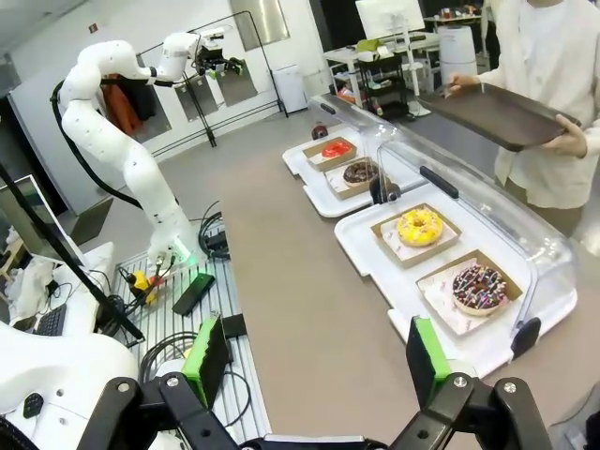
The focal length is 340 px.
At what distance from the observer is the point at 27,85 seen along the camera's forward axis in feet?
9.947

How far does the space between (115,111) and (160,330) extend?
12.337ft

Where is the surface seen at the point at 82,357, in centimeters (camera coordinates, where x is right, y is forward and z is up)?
(-26.2, 32.7, -14.9)

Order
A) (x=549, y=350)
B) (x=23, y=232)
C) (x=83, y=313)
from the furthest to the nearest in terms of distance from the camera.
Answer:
(x=23, y=232), (x=83, y=313), (x=549, y=350)

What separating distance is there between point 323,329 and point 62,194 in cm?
486.3

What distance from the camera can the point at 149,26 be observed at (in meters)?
3.257

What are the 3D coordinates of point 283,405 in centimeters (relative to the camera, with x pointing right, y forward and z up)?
(-2.7, 48.4, -27.0)

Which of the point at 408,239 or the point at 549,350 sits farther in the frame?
the point at 408,239

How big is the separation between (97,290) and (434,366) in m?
0.738

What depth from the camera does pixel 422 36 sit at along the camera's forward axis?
302.8 centimetres

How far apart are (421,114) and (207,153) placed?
2.504 meters

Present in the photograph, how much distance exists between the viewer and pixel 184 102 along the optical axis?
13.015ft

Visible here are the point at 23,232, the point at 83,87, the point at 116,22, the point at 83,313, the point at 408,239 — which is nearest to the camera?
the point at 408,239

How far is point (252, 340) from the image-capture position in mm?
602

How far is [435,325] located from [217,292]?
0.638m

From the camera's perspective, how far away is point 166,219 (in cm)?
102.0

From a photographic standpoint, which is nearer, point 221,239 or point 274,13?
point 221,239

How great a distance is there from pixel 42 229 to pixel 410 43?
3.386 metres

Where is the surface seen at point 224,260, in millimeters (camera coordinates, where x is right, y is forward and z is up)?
(-243, 1058, -86)

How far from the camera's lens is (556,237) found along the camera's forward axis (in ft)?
1.209

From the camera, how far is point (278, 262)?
75.1 cm

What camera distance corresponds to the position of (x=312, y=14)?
12.141ft

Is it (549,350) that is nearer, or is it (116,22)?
(549,350)
